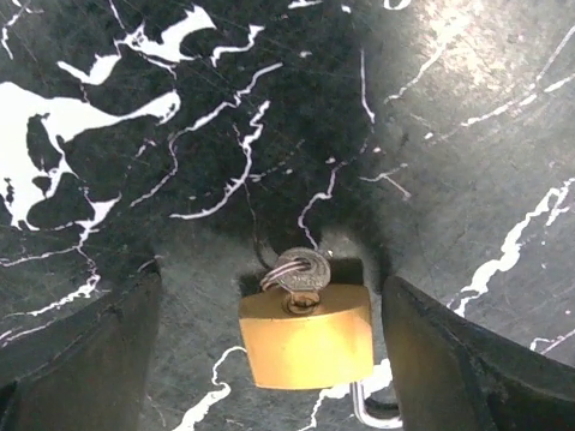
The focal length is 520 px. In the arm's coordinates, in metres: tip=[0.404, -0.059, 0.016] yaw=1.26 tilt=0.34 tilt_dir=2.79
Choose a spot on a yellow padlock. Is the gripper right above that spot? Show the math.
Yellow padlock: pixel (309, 346)
Going straight down, the gripper lands at: (268, 287)
Offset right in the image ≈ 0.011 m
Offset up in the image ≈ -0.009 m
Image right, in the arm's axes = (cos(yaw), sin(yaw)) = (cos(1.26), sin(1.26)) = (0.306, 0.952)
Image up, in the arm's axes = (-sin(yaw), cos(yaw)) = (-0.952, 0.306)
Move = offset right · image right + offset up · image up = 0.011 · (0.306, 0.952) + (-0.009) · (-0.952, 0.306) = (0.012, 0.008) m
Goal = tip + move = (0.404, -0.059) + (0.012, 0.008) = (0.416, -0.051) m
Length of the move = √(0.012² + 0.008²) = 0.014 m
Lined up (within 0.02 m)? 0.014 < 0.02, so yes
